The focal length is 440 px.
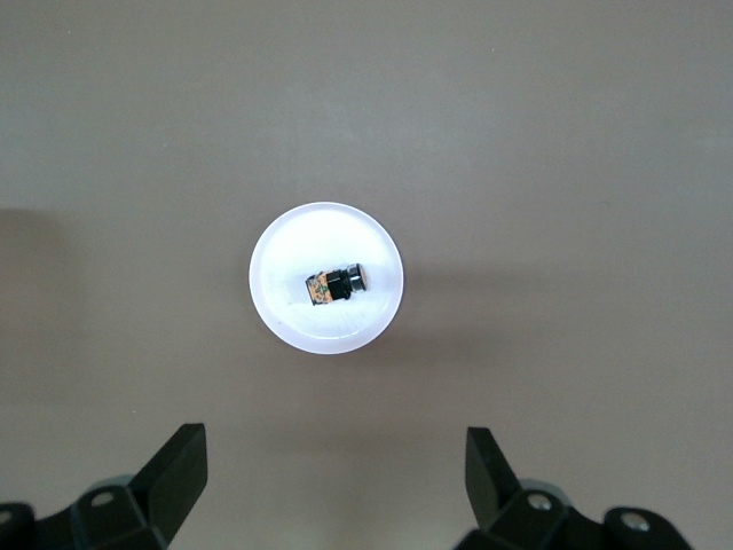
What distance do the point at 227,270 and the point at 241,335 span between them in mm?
84

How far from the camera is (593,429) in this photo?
1.867 feet

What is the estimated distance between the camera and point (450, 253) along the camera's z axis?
541mm

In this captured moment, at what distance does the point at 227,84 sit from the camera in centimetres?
51.5

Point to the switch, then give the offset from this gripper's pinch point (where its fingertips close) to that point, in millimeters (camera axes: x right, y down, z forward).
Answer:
(336, 284), offset (-28, -51, 355)

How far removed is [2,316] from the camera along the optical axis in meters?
0.57

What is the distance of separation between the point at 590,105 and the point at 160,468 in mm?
558

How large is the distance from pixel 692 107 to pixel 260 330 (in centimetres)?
57.7

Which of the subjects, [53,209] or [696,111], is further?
[53,209]

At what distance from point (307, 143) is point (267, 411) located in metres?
0.34

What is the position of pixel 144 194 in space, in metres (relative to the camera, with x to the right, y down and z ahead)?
(-0.274, -0.101, 0.539)

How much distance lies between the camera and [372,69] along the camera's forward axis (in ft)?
1.67

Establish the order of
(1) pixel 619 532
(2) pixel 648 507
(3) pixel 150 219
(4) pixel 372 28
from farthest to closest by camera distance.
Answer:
1. (2) pixel 648 507
2. (3) pixel 150 219
3. (4) pixel 372 28
4. (1) pixel 619 532

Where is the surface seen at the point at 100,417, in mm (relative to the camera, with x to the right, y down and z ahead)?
(-360, 188, 587)

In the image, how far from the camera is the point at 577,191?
52.4 cm

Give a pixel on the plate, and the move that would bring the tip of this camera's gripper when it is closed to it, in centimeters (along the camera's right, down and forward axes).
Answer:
[281, 309], offset (-9.9, -1.8, 38.9)

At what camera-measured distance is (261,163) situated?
529mm

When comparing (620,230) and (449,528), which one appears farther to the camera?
(449,528)

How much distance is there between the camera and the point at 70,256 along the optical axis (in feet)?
1.81
